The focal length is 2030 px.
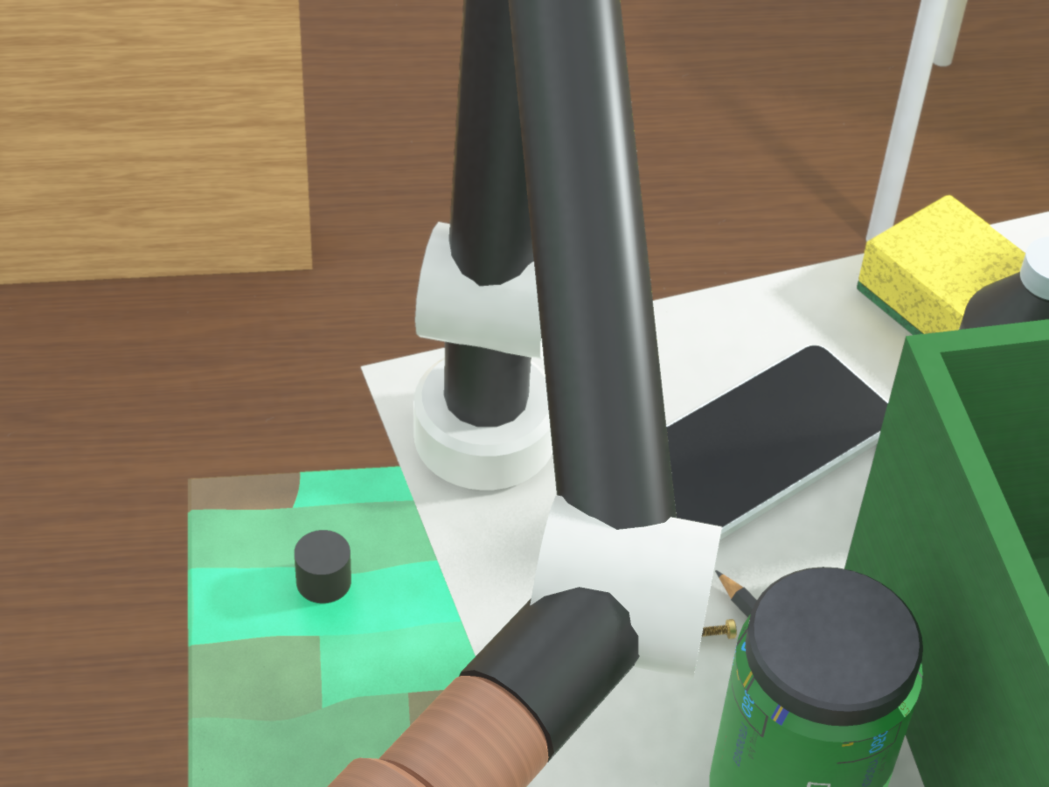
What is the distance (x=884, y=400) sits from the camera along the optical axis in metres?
1.082

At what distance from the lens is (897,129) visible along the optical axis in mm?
2361

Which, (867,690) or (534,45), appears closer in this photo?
(534,45)

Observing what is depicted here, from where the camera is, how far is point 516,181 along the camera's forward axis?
3.002ft

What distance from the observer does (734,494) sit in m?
1.034

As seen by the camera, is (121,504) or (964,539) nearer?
(964,539)

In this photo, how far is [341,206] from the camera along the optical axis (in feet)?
8.223

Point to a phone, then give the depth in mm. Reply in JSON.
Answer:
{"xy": [770, 438], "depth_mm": 1060}

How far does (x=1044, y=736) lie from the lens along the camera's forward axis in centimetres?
78.8

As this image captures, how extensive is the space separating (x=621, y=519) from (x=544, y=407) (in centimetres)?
31.6

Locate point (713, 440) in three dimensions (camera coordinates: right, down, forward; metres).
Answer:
(0.099, 0.024, 1.058)

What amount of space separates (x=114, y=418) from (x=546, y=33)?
1.586 metres

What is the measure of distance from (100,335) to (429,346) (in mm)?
380

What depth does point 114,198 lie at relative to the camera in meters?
2.308

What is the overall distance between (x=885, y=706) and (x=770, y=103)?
1.933 meters

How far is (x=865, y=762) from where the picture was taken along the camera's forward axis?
0.839m

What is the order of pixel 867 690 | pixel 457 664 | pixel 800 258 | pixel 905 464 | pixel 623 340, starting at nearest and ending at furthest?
pixel 623 340 → pixel 867 690 → pixel 905 464 → pixel 457 664 → pixel 800 258

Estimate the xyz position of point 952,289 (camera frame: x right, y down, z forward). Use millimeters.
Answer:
(232, -57, 1098)
